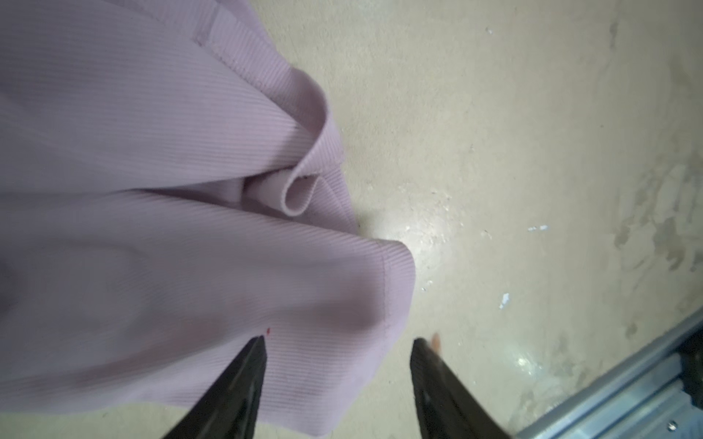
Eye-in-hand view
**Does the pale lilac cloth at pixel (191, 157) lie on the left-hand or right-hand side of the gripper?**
Left.

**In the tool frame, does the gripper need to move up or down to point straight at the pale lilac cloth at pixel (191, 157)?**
Up.

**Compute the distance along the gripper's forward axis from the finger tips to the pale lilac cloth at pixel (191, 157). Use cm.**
2.4 cm.

